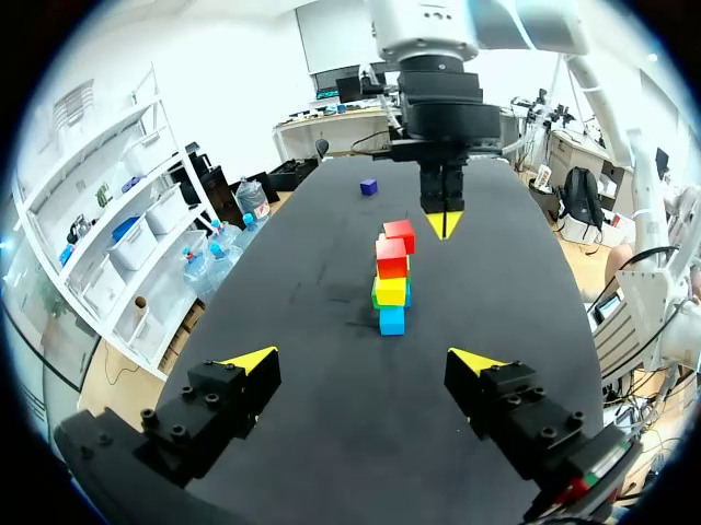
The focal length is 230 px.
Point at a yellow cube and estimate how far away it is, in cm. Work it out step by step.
Position in the image: (390, 290)
Edges: (376, 291), (405, 291)
Size in the image = 405 - 376 = 29 px
True size ~ 3.1 cm
Depth = focal length * true size / size in the image = 230 * 3.1 / 29 = 24.6 cm
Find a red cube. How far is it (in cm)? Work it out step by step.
Position in the image: (390, 251)
Edges: (390, 240), (393, 278)
Size in the image = sqrt((393 - 390)**2 + (278 - 240)**2) = 38 px
True size ~ 4.0 cm
Depth = focal length * true size / size in the image = 230 * 4.0 / 38 = 24.2 cm
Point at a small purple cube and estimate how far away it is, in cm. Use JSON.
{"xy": [368, 186], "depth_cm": 54.1}
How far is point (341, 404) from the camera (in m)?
0.237
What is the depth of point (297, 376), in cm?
26.7
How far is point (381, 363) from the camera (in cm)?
26.7
